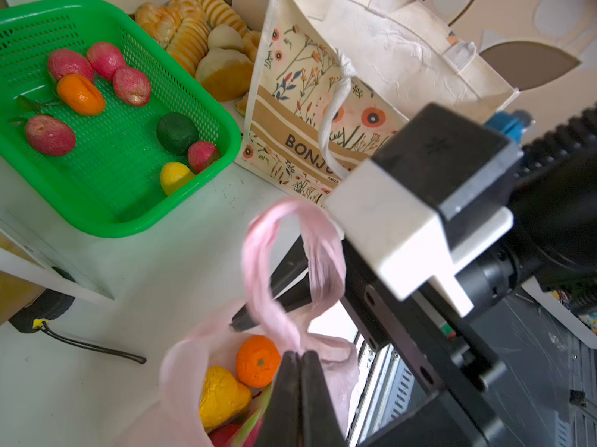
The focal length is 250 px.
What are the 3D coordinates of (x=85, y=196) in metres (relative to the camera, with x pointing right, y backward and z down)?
(-0.330, -0.390, -0.038)

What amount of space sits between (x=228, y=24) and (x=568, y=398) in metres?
1.109

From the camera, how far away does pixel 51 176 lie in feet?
1.139

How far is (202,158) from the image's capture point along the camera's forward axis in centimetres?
42.8

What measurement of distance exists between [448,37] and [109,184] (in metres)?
0.579

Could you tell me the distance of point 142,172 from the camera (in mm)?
440

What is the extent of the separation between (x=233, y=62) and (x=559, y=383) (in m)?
0.973

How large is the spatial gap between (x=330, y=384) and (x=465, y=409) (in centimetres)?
6.1

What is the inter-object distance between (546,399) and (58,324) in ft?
2.974

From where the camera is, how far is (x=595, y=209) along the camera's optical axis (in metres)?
0.101

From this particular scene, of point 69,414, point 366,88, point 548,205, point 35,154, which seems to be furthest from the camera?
point 35,154

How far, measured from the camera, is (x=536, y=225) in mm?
122

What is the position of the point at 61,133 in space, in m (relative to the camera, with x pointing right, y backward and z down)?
(-0.364, -0.387, -0.130)

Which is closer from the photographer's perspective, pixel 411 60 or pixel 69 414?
pixel 69 414

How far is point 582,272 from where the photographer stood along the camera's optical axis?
0.116 metres

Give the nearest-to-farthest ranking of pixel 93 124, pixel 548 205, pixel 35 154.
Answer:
pixel 548 205 → pixel 35 154 → pixel 93 124

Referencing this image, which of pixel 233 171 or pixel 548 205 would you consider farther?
pixel 233 171

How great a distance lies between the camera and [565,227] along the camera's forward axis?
111 mm

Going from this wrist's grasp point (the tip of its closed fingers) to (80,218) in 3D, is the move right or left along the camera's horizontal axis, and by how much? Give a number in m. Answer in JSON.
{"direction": "left", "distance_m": 0.265}

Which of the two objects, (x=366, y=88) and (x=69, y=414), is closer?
(x=366, y=88)

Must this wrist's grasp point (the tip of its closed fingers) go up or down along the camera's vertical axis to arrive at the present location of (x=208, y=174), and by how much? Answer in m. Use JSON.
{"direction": "up", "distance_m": 0.120}

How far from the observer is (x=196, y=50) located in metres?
0.531

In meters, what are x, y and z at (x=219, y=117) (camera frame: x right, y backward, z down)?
(-0.133, -0.425, -0.168)

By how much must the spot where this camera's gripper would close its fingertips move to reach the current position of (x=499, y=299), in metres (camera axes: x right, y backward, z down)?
(0.113, -0.045, -0.011)

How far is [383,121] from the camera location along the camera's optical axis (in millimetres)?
319

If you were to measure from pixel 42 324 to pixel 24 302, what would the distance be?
15.2 cm

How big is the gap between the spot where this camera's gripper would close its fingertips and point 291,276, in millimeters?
61
